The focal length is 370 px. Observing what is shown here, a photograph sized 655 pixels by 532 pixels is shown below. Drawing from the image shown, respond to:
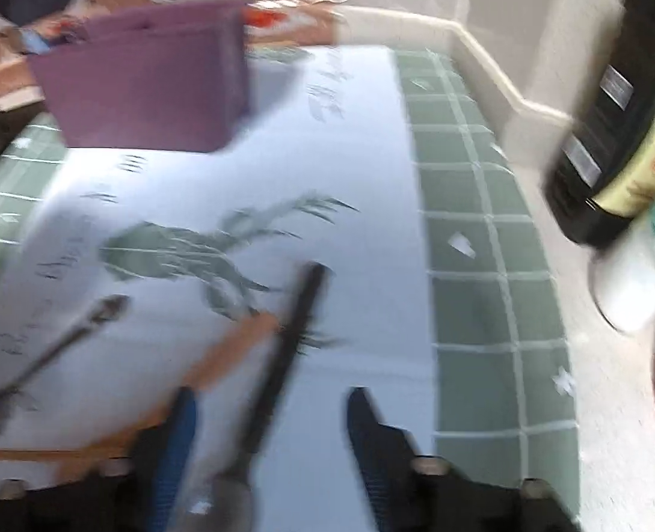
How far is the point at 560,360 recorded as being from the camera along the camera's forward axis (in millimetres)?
168

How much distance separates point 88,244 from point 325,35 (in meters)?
0.35

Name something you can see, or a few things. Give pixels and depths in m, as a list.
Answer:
- purple holder (147,84): 0.219 m
- black-handled spoon (261,421): 0.157 m

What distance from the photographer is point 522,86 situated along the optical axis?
25.4 centimetres

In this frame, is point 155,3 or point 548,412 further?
point 155,3

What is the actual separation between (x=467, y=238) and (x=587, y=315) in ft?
0.35

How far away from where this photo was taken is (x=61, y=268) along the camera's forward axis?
201 mm

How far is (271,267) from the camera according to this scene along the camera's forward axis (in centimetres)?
21.0

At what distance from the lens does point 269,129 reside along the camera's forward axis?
0.947 feet

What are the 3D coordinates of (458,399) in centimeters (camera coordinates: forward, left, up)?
(17.0, -6.7, -6.5)

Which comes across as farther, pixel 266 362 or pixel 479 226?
pixel 479 226

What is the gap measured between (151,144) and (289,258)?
16.1cm

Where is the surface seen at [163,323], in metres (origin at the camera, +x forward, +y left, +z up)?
(0.185, 0.088, -0.030)

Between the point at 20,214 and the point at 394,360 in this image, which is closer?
the point at 394,360

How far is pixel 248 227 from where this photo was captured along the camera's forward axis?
0.23m

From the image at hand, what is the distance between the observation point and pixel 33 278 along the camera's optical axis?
0.639 feet

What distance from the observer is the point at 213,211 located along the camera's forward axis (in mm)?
234

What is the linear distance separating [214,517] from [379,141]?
10.76 inches
